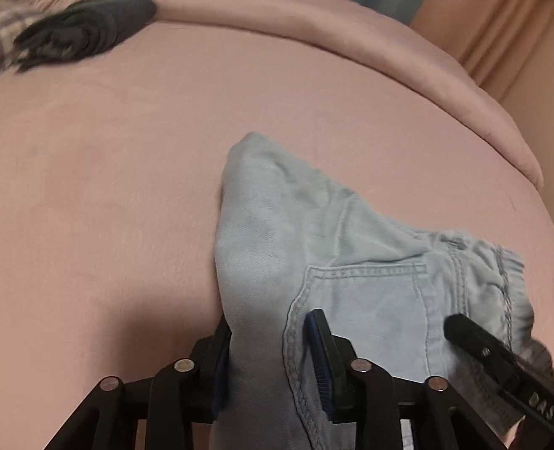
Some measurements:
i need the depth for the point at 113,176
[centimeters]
Roughly 15.6 centimeters.
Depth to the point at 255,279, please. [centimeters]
Roughly 13.6 centimeters.
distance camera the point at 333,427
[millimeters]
Roughly 96 millimeters.
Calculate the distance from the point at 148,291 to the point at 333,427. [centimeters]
Roughly 11.8 centimeters.
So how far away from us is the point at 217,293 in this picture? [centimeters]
Roughly 13.2 centimeters.
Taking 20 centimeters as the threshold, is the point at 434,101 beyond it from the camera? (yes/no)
Yes.
